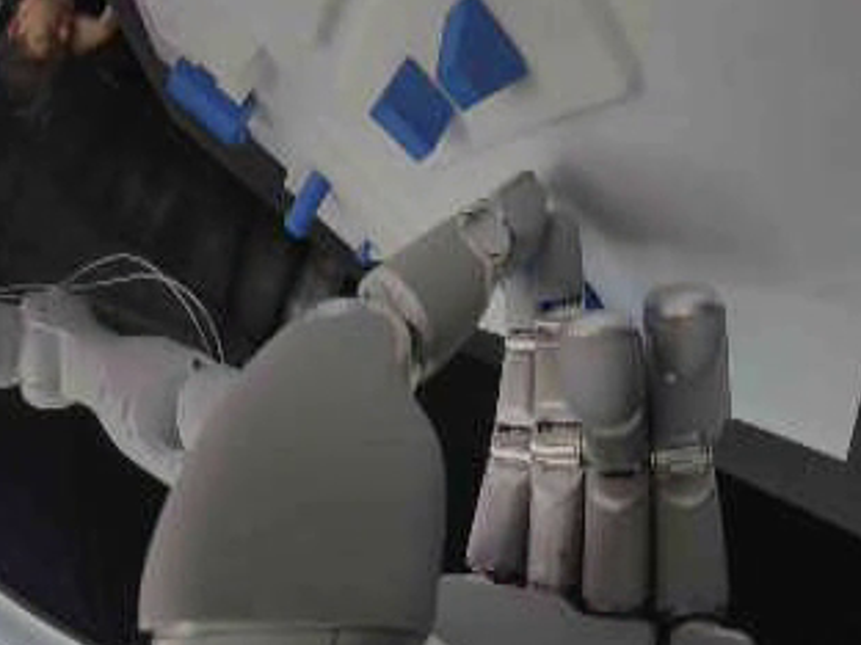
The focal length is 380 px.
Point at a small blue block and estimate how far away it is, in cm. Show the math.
Location: (478, 59)
Opposite edges: (445, 19), (497, 90)
Span in the image = √((497 − 445)² + (90 − 19)²) = 88 px
Physical span ≈ 2.0 cm
Depth = focal length × physical span ÷ span in the image = 380 × 2.0 ÷ 88 = 8.6 cm
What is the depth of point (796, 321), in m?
0.090
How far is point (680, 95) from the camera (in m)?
0.068
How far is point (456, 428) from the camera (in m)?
1.005
